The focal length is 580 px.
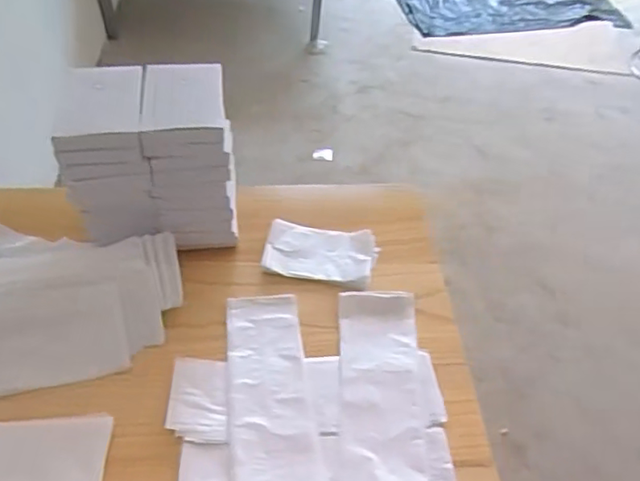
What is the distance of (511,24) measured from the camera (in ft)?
6.447

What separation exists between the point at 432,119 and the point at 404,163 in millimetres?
214

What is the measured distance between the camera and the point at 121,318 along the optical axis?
59.9 cm

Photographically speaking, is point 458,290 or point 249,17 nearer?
point 458,290

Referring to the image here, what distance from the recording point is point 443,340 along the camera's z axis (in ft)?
2.062

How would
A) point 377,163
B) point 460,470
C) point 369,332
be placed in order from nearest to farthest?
point 460,470 → point 369,332 → point 377,163

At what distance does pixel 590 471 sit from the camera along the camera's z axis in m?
1.010

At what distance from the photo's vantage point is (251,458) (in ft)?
1.722

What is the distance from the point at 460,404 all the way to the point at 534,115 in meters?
1.276

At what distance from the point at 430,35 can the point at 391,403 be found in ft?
5.331

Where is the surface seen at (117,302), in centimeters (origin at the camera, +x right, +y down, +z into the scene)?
(-21.1, 6.5, 60.2)

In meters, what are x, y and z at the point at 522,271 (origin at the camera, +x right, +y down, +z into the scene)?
(0.446, 0.070, 1.281)

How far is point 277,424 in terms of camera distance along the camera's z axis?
54.9 centimetres

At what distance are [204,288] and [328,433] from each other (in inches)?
8.44

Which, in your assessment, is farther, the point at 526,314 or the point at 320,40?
the point at 320,40

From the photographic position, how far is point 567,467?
100.8cm

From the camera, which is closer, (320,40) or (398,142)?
(398,142)

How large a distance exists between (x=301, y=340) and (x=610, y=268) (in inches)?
39.68

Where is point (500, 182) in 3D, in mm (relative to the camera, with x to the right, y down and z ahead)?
(445, -143, 1433)

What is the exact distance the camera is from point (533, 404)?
3.703 ft

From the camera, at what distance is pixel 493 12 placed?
2.024 metres

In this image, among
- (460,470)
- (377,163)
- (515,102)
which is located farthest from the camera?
(515,102)

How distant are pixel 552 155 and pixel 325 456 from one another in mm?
1203
